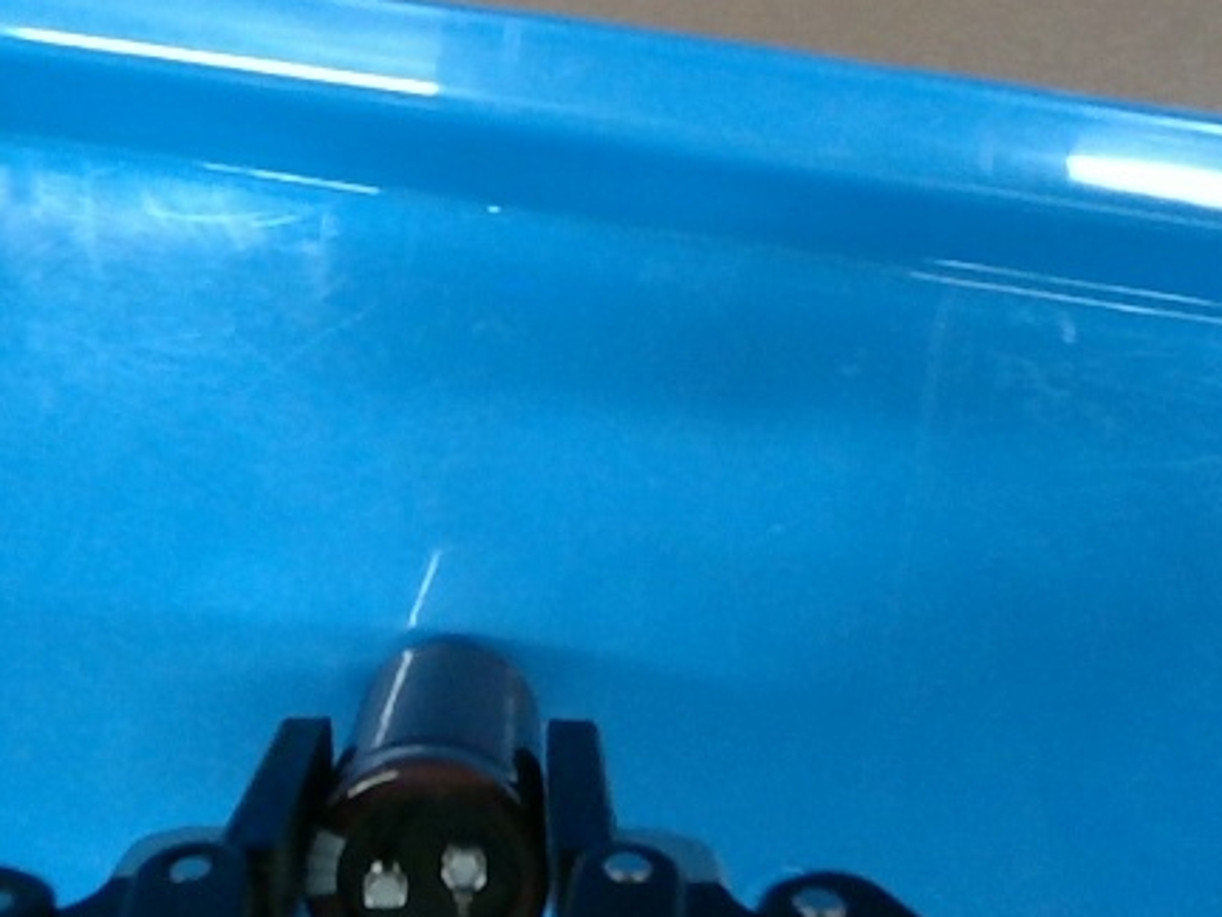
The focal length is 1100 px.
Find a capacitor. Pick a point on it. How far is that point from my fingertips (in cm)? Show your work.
Where the fingertips would meet: at (435, 823), depth ≈ 16.4 cm
Capacitor: at (428, 878), depth ≈ 13.1 cm
Ahead = object depth − fingertip depth = 13.1 − 16.4 = -3.3 cm
Right of the fingertips ≈ 0.1 cm
Down from the fingertips ≈ -0.6 cm
Distance = √(ahead² + right² + down²) = √((-3.3)² + 0.1² + (-0.6)²) = 3.4 cm
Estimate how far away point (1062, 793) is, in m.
0.181
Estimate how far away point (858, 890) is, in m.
0.111
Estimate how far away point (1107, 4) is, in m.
0.161
